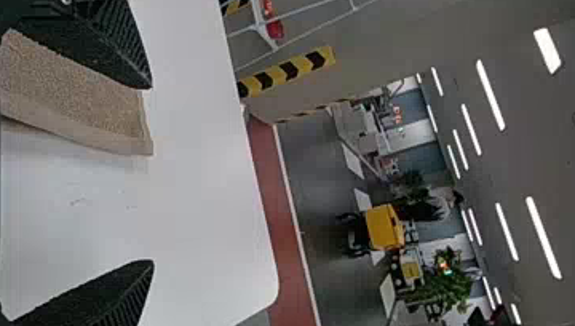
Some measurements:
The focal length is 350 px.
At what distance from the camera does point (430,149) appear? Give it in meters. 13.453 m
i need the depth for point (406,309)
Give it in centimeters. 790.1 cm
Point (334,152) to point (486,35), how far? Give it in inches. 143.5 in
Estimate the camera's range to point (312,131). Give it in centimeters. 485.4 cm
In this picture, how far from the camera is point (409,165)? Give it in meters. 13.713 m
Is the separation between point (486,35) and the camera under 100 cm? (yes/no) no
